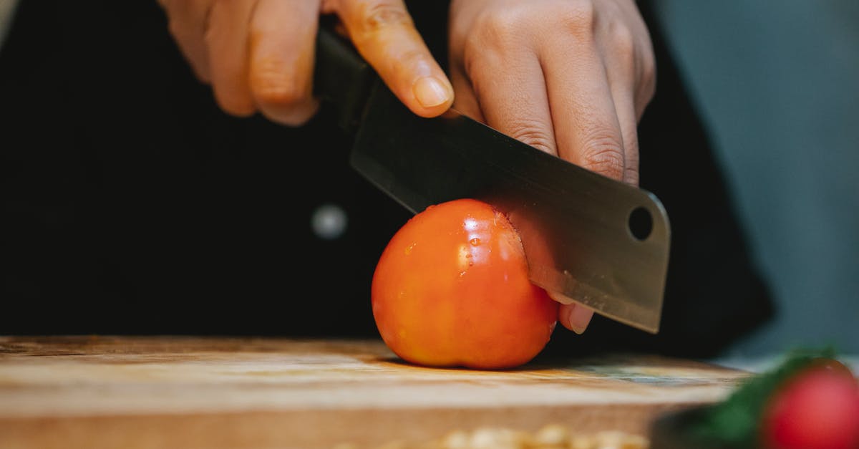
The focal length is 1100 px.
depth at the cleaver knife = 477 millimeters
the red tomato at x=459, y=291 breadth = 78 millimeters
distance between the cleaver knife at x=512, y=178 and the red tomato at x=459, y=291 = 58 millimeters
